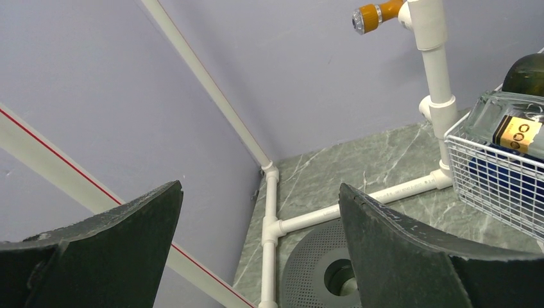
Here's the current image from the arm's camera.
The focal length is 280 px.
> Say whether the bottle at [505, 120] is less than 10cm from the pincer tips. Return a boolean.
False
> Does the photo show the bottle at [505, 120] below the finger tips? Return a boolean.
False
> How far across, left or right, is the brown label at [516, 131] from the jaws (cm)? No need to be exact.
28cm to the right
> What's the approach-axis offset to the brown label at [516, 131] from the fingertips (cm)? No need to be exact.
Around 14cm
